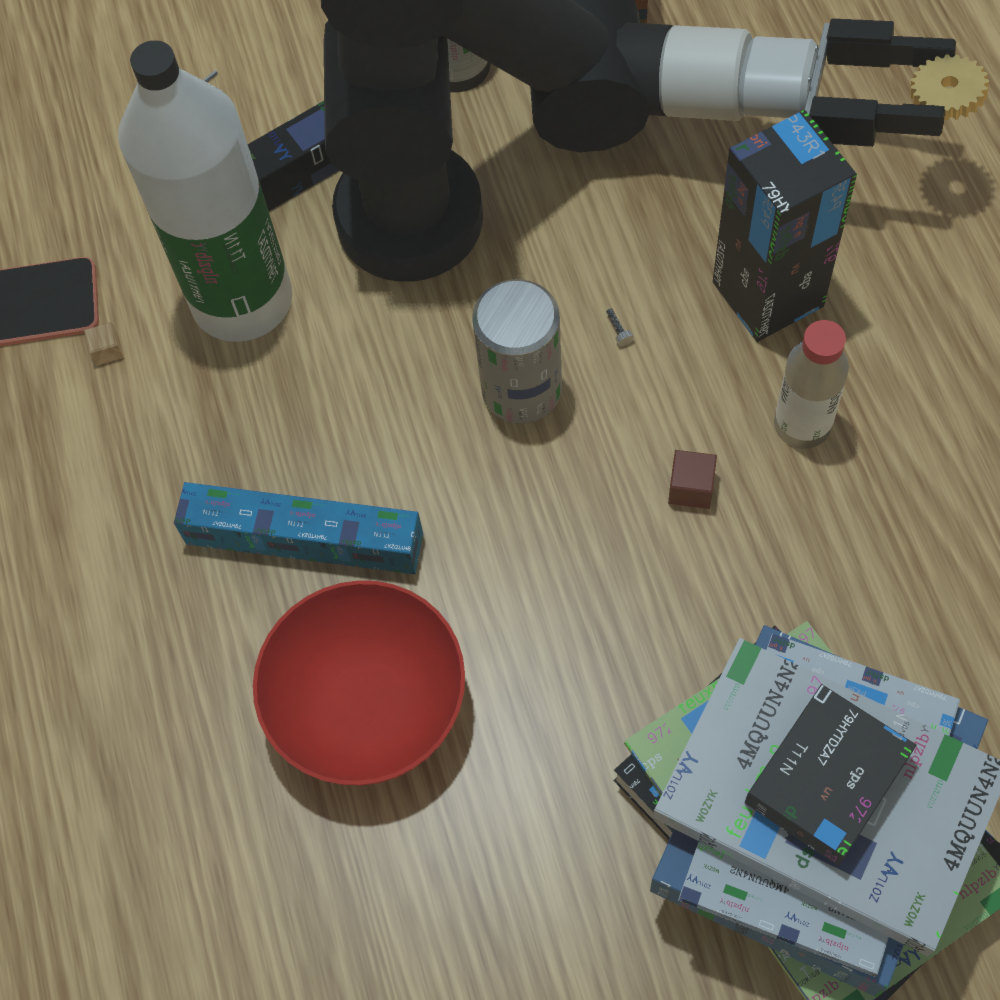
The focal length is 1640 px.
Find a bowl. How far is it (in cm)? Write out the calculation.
Pixel: (359, 682)
Edges: (284, 758), (434, 607)
Apparent span = √((434 − 284)² + (758 − 607)²) = 213 px
Real span ≈ 15.5 cm
Depth = focal length × real span / apparent span = 1640 × 15.5 / 213 = 119.3 cm
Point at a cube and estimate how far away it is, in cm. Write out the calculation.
Pixel: (692, 479)
Edges: (689, 505), (695, 452)
Apparent span = √((695 − 689)² + (505 − 452)²) = 53 px
Real span ≈ 4.2 cm
Depth = focal length × real span / apparent span = 1640 × 4.2 / 53 = 130.0 cm
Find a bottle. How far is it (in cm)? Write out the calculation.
Pixel: (204, 197)
Edges: (148, 212), (254, 167)
Apparent span = √((254 − 148)² + (212 − 167)²) = 115 px
Real span ≈ 8.6 cm
Depth = focal length × real span / apparent span = 1640 × 8.6 / 115 = 122.6 cm
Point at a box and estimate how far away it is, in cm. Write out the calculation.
Pixel: (781, 224)
Edges: (720, 218), (841, 233)
Apparent span = √((841 − 720)² + (233 − 218)²) = 122 px
Real span ≈ 9.4 cm
Depth = focal length × real span / apparent span = 1640 × 9.4 / 122 = 126.4 cm
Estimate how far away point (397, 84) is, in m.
1.20
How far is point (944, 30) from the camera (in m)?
1.48
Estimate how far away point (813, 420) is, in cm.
126.9
